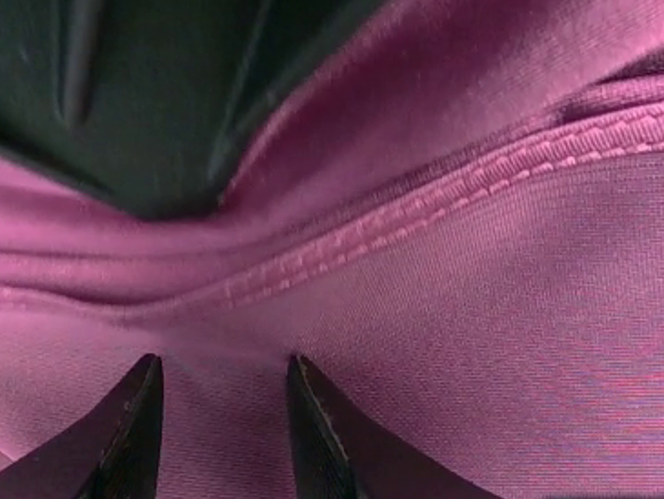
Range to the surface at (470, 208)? 13 cm
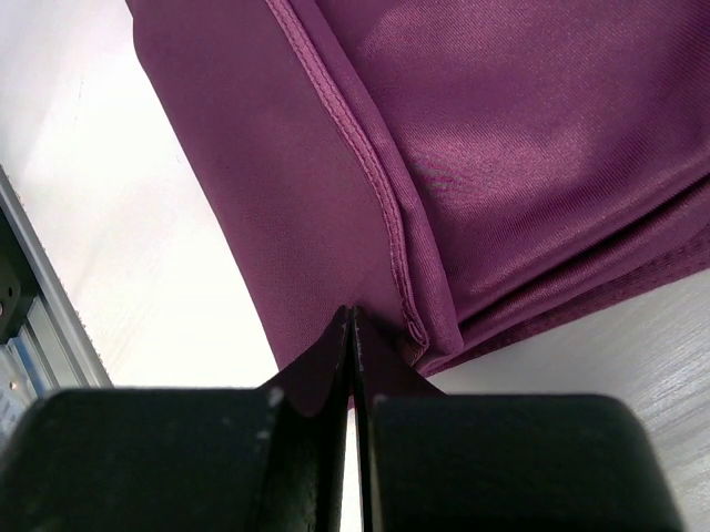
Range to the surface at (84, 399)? 3 cm
